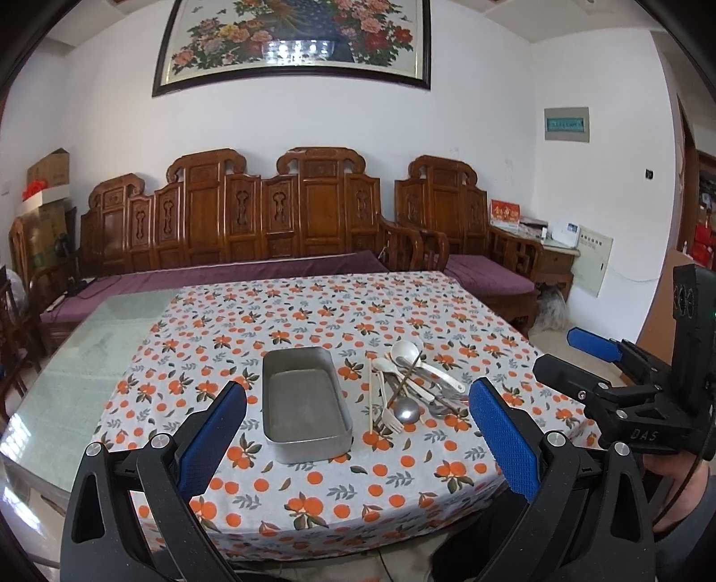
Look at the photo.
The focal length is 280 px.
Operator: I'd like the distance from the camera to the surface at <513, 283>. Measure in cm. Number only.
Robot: 129
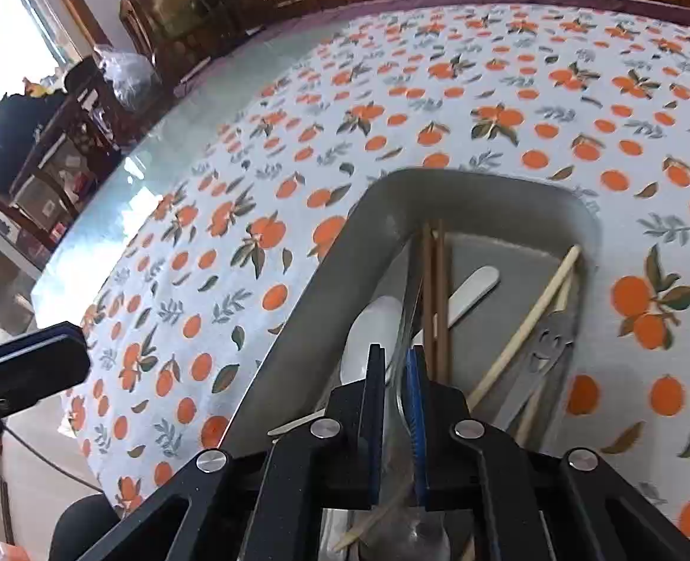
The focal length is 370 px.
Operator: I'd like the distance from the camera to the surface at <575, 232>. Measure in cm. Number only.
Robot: 15
